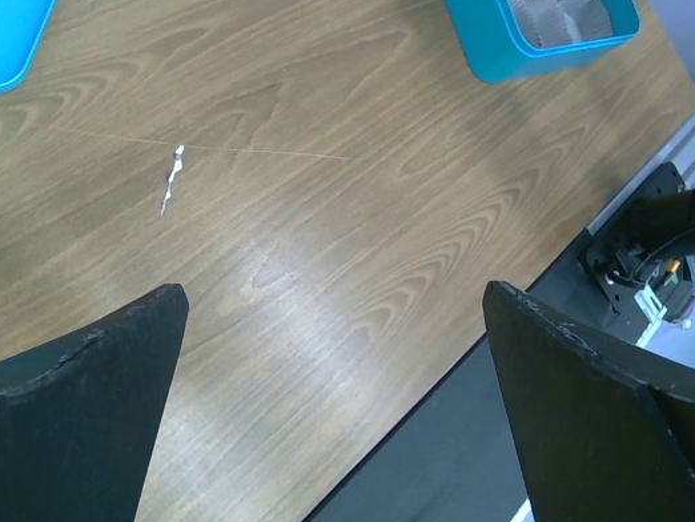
axial distance tip to the small white scrap located at (179,152) (inches): 7.0
depth of the teal box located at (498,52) (inches): 17.6
hand lateral shift for the small white scrap located at (179,152) (inches; use signs: + is right): -4.0
the teal box L/R of the fingertips: right
